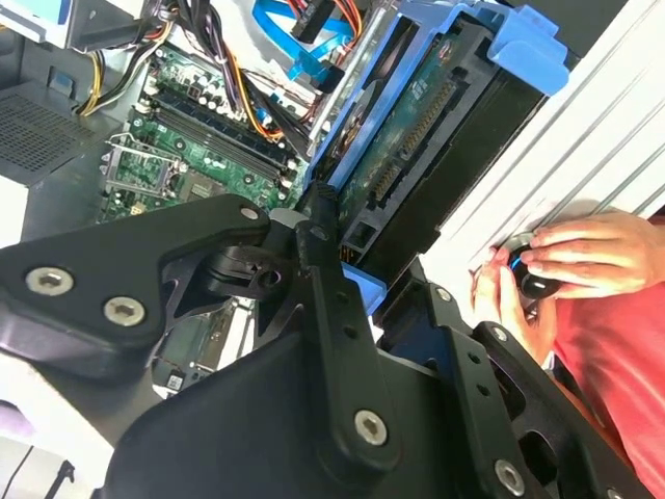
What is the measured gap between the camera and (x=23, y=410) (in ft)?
0.211

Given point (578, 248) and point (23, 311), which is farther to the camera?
point (578, 248)

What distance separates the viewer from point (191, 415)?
2.37 inches

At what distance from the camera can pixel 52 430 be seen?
63 mm

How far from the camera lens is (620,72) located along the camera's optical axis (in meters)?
0.384

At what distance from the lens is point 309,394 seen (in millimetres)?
71

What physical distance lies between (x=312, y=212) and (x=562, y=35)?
18.2 cm

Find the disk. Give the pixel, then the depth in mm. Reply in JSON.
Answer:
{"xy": [417, 136], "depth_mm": 111}

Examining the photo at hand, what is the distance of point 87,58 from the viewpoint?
14.89 inches

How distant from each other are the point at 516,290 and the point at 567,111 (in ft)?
0.628

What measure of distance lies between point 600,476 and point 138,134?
43.7 cm

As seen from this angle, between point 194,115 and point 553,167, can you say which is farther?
point 553,167

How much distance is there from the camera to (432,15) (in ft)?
0.400

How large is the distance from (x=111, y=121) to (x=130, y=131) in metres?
0.023

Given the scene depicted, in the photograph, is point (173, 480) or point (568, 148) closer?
point (173, 480)

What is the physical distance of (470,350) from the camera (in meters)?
0.094

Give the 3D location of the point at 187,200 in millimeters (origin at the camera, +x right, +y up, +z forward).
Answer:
(-154, 51, 445)

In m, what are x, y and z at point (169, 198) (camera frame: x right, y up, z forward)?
(-0.173, 0.053, 0.443)

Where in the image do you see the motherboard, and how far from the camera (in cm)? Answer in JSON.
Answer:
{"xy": [188, 156], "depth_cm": 42.0}
